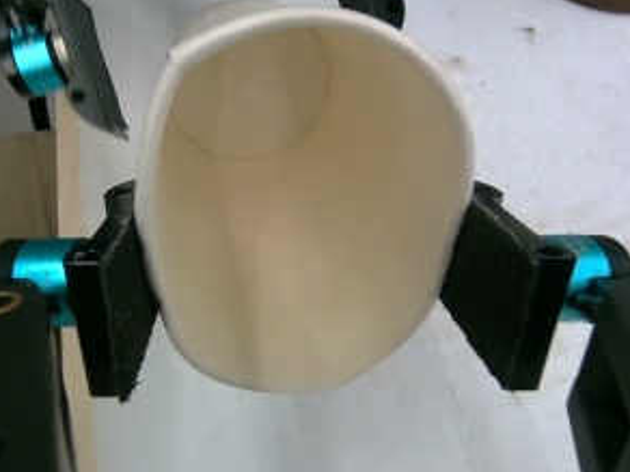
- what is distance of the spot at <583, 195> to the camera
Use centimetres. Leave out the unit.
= 23.6
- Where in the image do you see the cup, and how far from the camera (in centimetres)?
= <290, 244>, 13.7 cm
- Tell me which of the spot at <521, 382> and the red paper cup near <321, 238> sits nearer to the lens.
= no red paper cup visible
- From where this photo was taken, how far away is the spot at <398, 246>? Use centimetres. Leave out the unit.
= 11.4
